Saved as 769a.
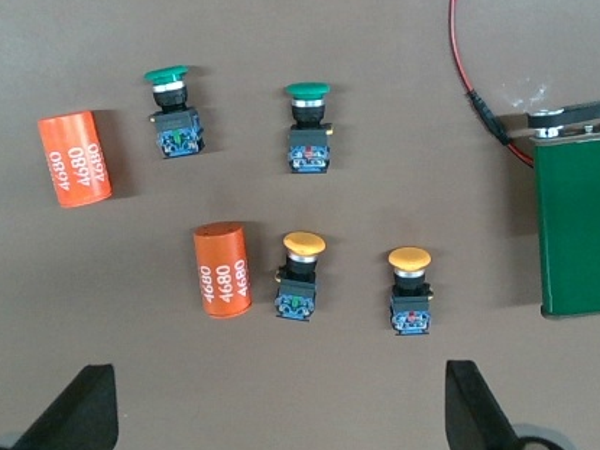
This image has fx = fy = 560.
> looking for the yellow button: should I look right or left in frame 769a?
Right
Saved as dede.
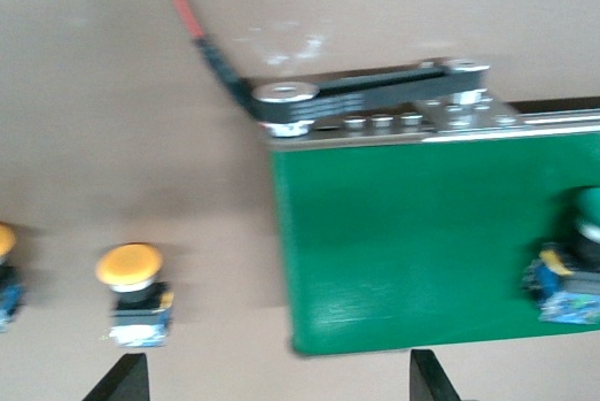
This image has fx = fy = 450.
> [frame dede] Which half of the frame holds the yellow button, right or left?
Left
